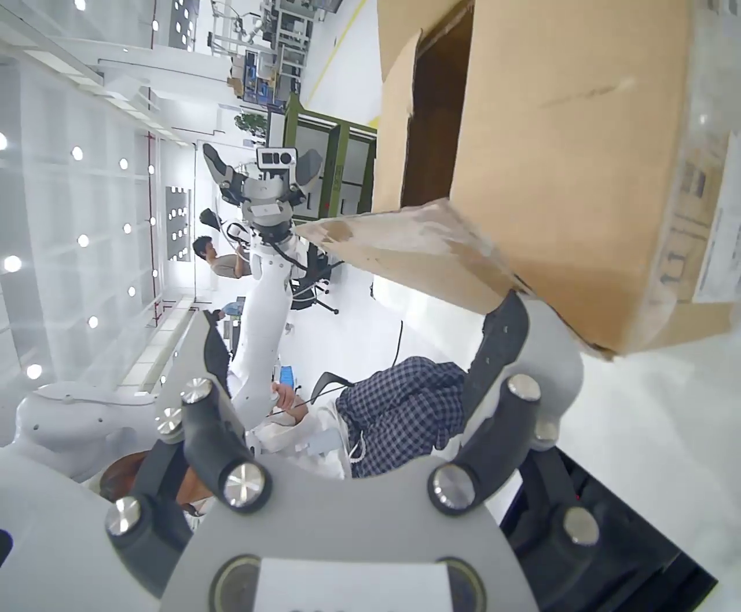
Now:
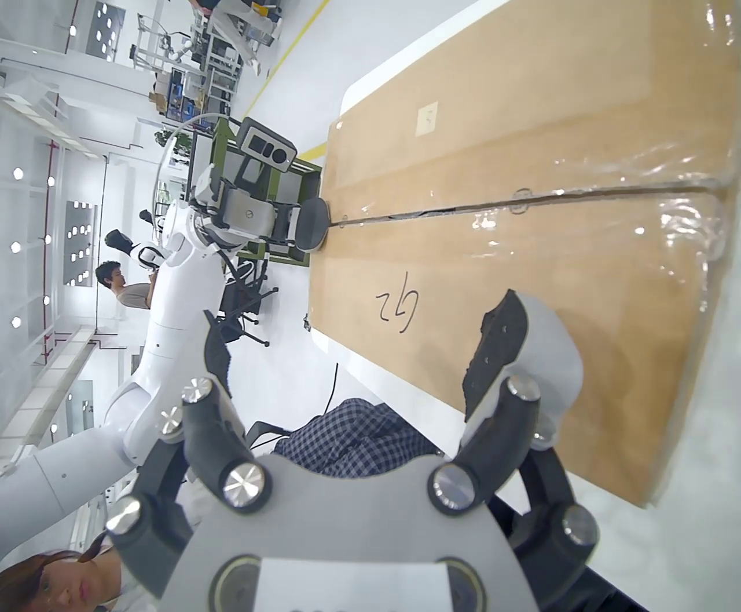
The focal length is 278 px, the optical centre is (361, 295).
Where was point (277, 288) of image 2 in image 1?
[342, 261]
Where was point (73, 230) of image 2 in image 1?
[172, 213]
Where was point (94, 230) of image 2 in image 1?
[189, 212]
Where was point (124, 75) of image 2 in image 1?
[204, 63]
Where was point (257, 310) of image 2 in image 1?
[328, 280]
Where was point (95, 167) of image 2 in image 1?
[187, 154]
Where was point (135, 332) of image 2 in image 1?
[226, 300]
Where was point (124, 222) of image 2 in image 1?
[214, 202]
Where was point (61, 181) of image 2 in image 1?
[160, 169]
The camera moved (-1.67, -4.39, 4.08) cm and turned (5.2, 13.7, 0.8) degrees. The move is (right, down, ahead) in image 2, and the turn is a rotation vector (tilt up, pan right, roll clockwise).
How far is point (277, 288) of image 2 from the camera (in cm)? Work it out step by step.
Match in image 1: (342, 261)
Lens distortion: small
Corrected for the turn = (342, 261) rotated by (-5.2, -13.7, -0.8) degrees = (273, 286)
Disparity in x = 273 - 277 = -4 px, too small to triangulate
Depth by eye ≈ 252.2 cm
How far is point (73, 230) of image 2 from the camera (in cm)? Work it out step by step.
Match in image 1: (172, 213)
Lens distortion: too large to triangulate
Depth by eye ≈ 500.4 cm
